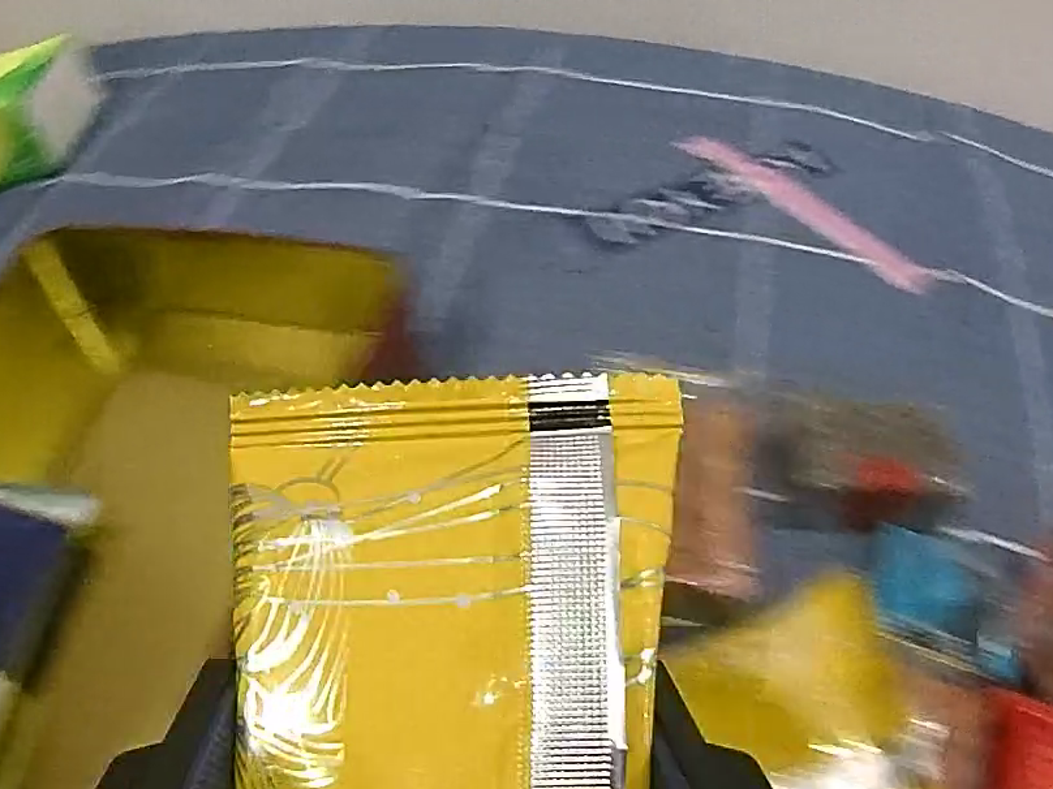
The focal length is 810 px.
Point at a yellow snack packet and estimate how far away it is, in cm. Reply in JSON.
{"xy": [447, 553], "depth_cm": 10.9}
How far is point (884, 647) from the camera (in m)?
0.177
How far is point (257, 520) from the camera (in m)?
0.115
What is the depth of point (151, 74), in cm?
48.4
